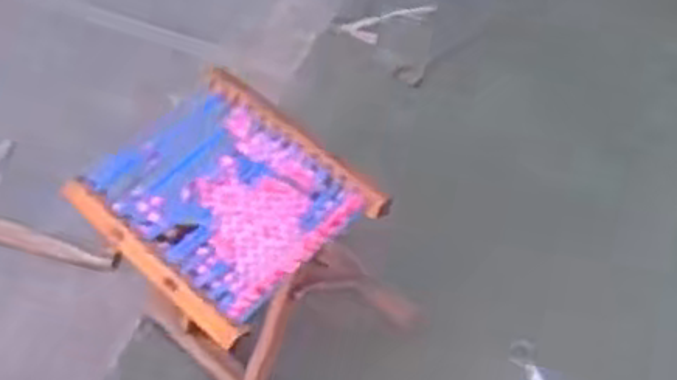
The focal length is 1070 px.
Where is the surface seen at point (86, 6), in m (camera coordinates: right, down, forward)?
(-0.407, -0.300, 1.803)

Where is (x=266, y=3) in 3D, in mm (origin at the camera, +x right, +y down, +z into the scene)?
(-114, -302, 1746)

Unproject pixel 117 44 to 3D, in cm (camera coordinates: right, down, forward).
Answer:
(-34.5, -23.2, 174.1)

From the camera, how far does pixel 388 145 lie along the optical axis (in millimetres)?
1522

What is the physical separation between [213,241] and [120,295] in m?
0.345

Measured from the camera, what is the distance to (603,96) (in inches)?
60.08

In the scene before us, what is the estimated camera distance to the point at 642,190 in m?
1.415

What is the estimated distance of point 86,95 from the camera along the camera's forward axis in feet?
5.607

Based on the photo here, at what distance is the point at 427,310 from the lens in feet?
4.520

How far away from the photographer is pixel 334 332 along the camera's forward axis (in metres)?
1.383

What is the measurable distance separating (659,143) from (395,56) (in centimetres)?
42.4

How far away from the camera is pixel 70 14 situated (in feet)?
5.888

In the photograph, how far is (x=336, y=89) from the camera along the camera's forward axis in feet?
5.292

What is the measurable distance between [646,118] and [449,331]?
432 millimetres

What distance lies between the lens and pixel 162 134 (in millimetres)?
1282
